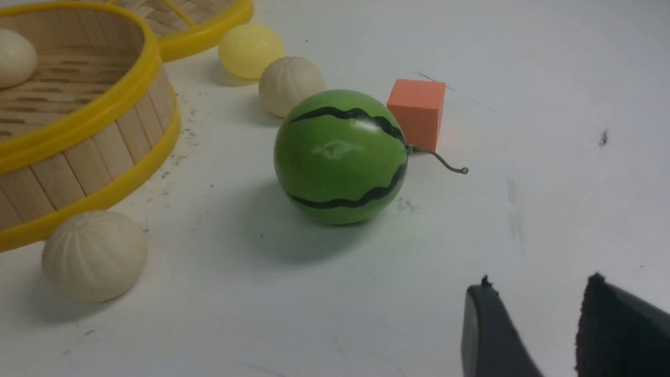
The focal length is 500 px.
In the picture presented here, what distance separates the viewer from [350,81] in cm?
41.4

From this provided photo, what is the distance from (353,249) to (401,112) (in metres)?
0.097

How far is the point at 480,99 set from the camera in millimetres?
380

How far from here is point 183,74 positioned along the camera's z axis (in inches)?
17.51

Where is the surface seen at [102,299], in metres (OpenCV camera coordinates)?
(-0.120, 0.058, 0.262)

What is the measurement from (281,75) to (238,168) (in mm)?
75

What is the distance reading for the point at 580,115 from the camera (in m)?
0.356

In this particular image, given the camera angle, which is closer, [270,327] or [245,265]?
[270,327]

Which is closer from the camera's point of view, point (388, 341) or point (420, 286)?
point (388, 341)

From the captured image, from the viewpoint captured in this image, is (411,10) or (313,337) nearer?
(313,337)

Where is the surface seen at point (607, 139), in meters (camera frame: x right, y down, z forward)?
(0.180, -0.033, 0.334)

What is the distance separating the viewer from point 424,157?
1.099 feet

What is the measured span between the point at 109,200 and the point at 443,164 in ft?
0.704

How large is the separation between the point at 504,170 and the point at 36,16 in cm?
38.2

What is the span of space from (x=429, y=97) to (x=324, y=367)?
0.180 m

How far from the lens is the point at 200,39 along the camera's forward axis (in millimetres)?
464

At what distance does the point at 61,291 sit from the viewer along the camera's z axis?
0.843ft

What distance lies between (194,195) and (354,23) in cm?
25.9

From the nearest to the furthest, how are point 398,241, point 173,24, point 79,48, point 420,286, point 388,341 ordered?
point 388,341, point 420,286, point 398,241, point 79,48, point 173,24

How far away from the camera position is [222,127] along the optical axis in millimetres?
382

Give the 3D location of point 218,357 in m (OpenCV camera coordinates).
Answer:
(-0.056, 0.081, 0.240)

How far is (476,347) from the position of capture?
0.088m

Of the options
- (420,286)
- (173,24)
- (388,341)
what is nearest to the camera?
(388,341)
